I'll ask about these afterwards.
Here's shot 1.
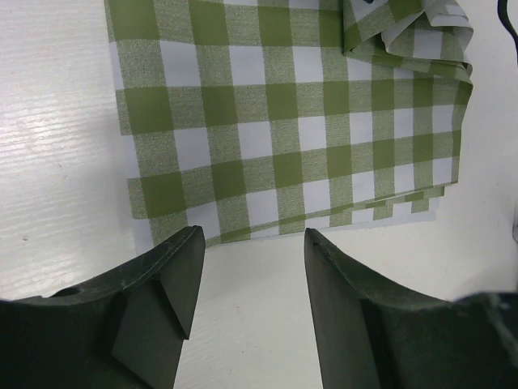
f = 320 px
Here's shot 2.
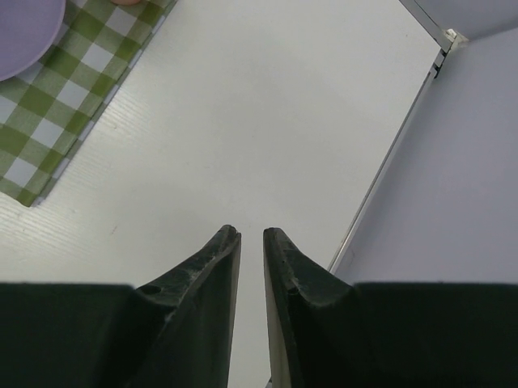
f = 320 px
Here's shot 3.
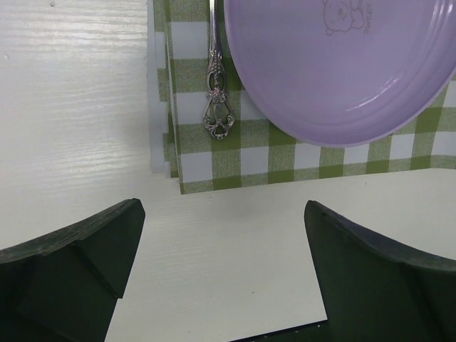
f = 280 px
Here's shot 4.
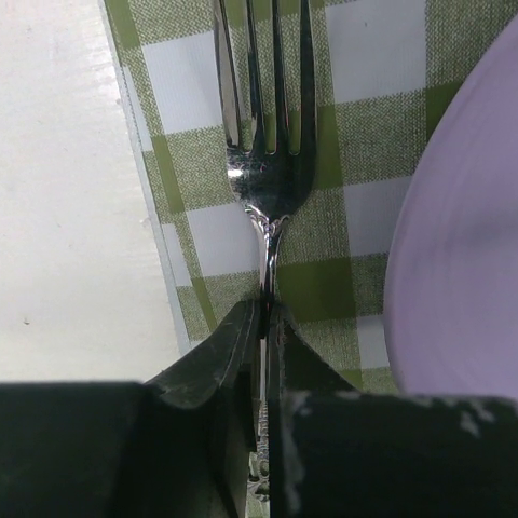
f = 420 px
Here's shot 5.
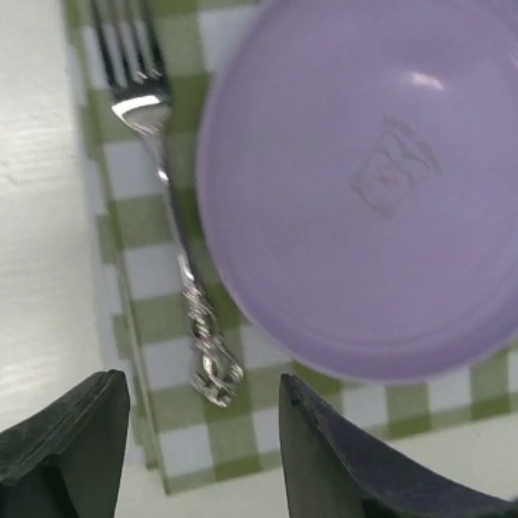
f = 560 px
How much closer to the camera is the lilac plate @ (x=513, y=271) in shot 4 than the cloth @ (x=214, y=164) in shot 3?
10.2 centimetres

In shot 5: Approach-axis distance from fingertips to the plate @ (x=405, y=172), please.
14.6 centimetres

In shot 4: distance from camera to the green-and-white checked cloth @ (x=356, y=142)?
12.2 centimetres

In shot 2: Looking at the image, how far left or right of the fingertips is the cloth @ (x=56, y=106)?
20.8 centimetres to the left

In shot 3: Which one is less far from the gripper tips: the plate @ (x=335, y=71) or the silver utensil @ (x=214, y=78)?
the silver utensil

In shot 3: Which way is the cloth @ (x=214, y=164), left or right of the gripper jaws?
left

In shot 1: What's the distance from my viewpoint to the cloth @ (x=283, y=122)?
23.1 centimetres

